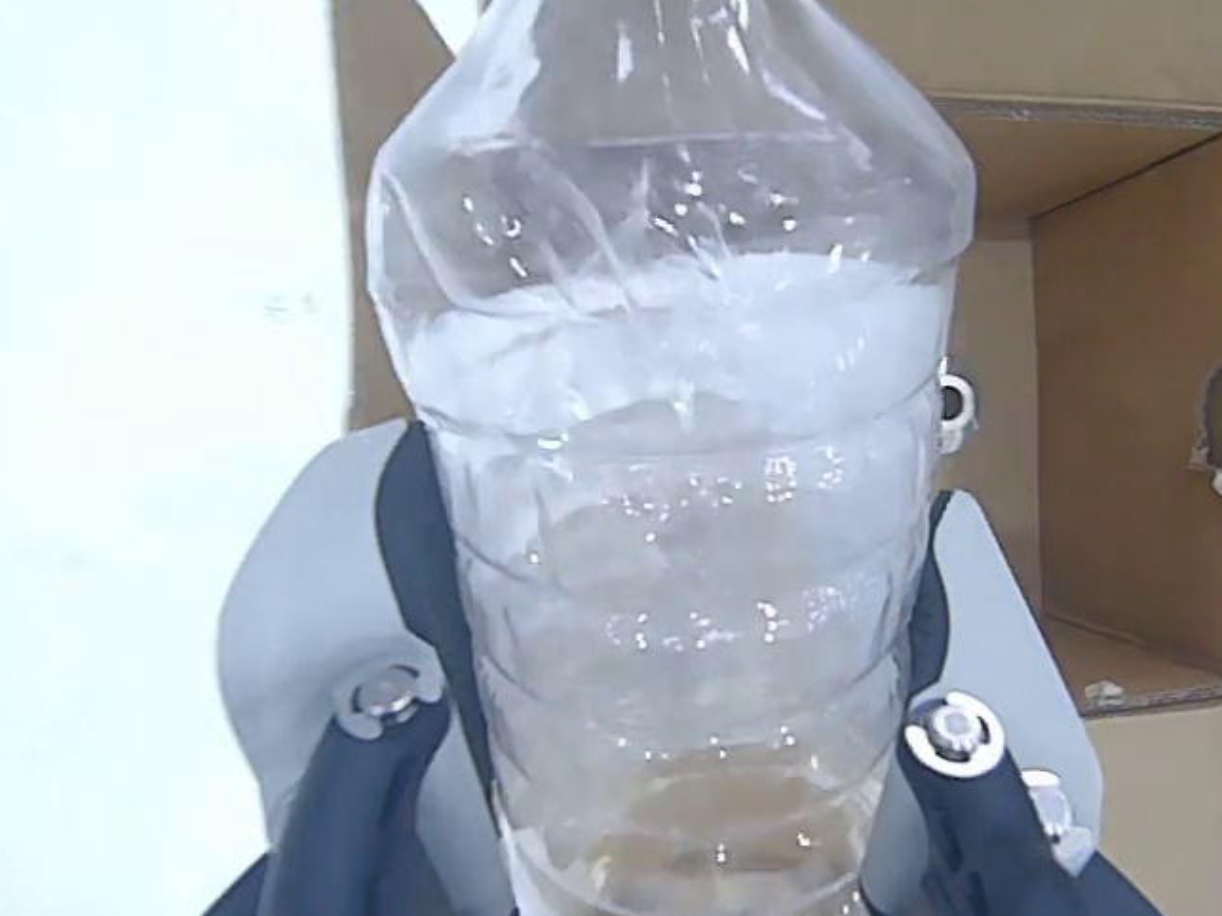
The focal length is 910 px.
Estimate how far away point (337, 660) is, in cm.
10.1
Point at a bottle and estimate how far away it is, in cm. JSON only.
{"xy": [666, 242], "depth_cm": 9.3}
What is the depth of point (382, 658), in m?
0.100
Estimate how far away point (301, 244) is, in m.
0.435
